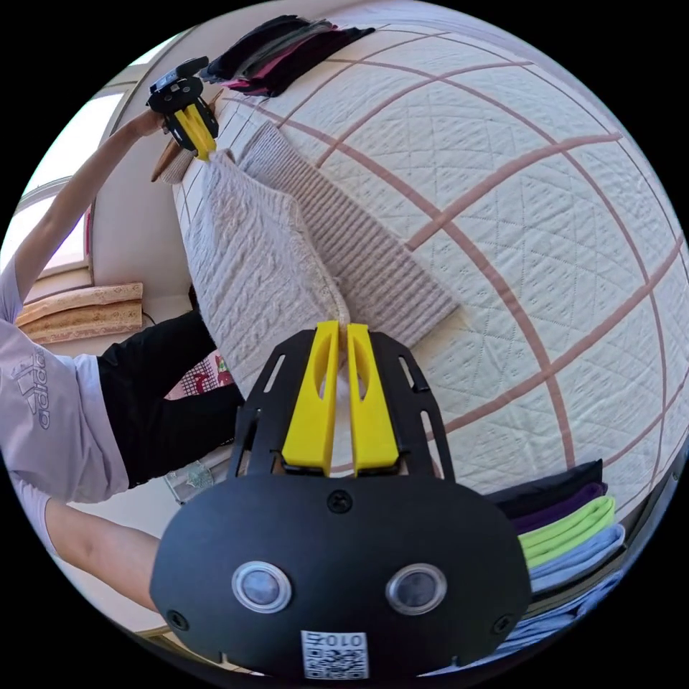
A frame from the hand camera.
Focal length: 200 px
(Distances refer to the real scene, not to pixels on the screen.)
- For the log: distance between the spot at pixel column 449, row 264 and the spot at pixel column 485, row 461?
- I'd say 20.5cm.
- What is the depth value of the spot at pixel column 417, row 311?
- Roughly 17.7cm.
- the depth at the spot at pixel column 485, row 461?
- Estimated at 16.6cm.
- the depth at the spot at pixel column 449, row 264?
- The spot at pixel column 449, row 264 sits about 15.5cm away.
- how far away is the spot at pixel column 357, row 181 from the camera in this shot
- 17.5cm.
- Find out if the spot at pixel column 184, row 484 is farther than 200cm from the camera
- No
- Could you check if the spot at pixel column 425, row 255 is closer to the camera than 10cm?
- No
